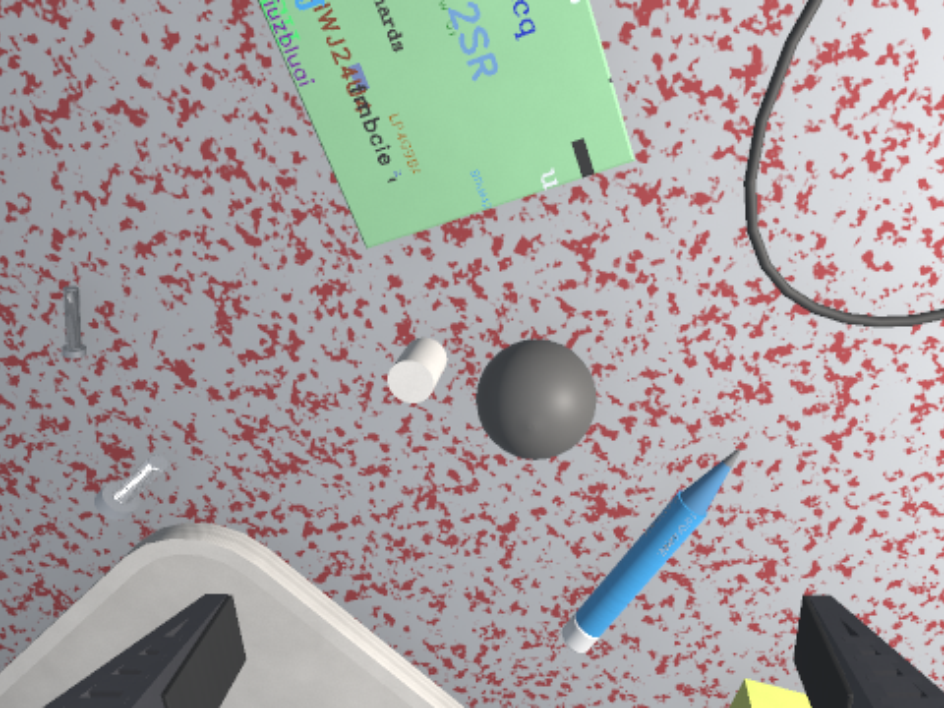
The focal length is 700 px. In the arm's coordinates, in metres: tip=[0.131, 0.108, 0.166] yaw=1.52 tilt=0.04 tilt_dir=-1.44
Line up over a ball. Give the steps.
Ball: pixel (535, 400)
Going straight down, the gripper lands at: (551, 403)
Error right in the picture: about -0.004 m
Error up in the picture: about 0.002 m
Picture right, in the arm's axes = (cos(yaw), sin(yaw)) = (cos(1.52), sin(1.52)) = (0.051, 0.999)
Picture up, in the arm's axes = (-sin(yaw), cos(yaw)) = (-0.999, 0.051)
Move = error right * picture right + error up * picture up = -0.004 * (0.051, 0.999) + 0.002 * (-0.999, 0.051) = (-0.002, -0.004) m
Target = tip + move = (0.131, 0.108) + (-0.002, -0.004) = (0.129, 0.104) m
Length of the move = sqrt((-0.002)^2 + (-0.004)^2) = 0.004 m
Already lined up (within 0.02 m)? 0.004 < 0.02, so yes
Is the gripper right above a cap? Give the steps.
Cap: pixel (417, 370)
Going straight down, the gripper lands at: (551, 403)
Error right in the picture: about -0.047 m
Error up in the picture: about 0.004 m
Picture right, in the arm's axes = (cos(yaw), sin(yaw)) = (cos(1.52), sin(1.52)) = (0.051, 0.999)
Picture up, in the arm's axes = (-sin(yaw), cos(yaw)) = (-0.999, 0.051)
Move = error right * picture right + error up * picture up = -0.047 * (0.051, 0.999) + 0.004 * (-0.999, 0.051) = (-0.006, -0.047) m
Target = tip + move = (0.131, 0.108) + (-0.006, -0.047) = (0.125, 0.061) m
Length of the move = sqrt((-0.006)^2 + (-0.047)^2) = 0.047 m
Lined up (within 0.02 m)? 0.047 >= 0.02, so no
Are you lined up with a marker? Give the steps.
Marker: pixel (646, 559)
Going straight down, the gripper lands at: (551, 403)
Error right in the picture: about 0.036 m
Error up in the picture: about -0.082 m
Picture right, in the arm's axes = (cos(yaw), sin(yaw)) = (cos(1.52), sin(1.52)) = (0.051, 0.999)
Picture up, in the arm's axes = (-sin(yaw), cos(yaw)) = (-0.999, 0.051)
Move = error right * picture right + error up * picture up = 0.036 * (0.051, 0.999) + (-0.082) * (-0.999, 0.051) = (0.084, 0.032) m
Target = tip + move = (0.131, 0.108) + (0.084, 0.032) = (0.215, 0.140) m
Length of the move = sqrt(0.084^2 + 0.032^2) = 0.090 m
Lined up (within 0.02 m)? 0.090 >= 0.02, so no
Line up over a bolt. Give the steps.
Bolt: pixel (128, 490)
Going straight down, the gripper lands at: (551, 403)
Error right in the picture: about -0.172 m
Error up in the picture: about -0.056 m
Picture right, in the arm's axes = (cos(yaw), sin(yaw)) = (cos(1.52), sin(1.52)) = (0.051, 0.999)
Picture up, in the arm's axes = (-sin(yaw), cos(yaw)) = (-0.999, 0.051)
Move = error right * picture right + error up * picture up = -0.172 * (0.051, 0.999) + (-0.056) * (-0.999, 0.051) = (0.047, -0.175) m
Target = tip + move = (0.131, 0.108) + (0.047, -0.175) = (0.178, -0.067) m
Length of the move = sqrt(0.047^2 + (-0.175)^2) = 0.181 m
Already lined up (within 0.02 m)? 0.181 >= 0.02, so no
